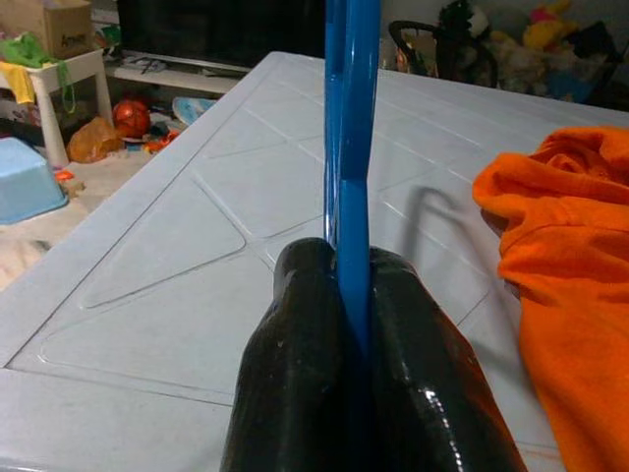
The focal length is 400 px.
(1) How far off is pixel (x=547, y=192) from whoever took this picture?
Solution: Around 27.8 cm.
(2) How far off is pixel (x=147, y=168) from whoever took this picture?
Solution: Around 29.8 cm.
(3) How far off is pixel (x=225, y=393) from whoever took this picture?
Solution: Around 15.6 cm.
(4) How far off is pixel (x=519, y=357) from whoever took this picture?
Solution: Around 19.7 cm.
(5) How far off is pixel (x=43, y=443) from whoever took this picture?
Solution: Around 13.3 cm.
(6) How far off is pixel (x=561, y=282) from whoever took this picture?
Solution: Around 20.9 cm.
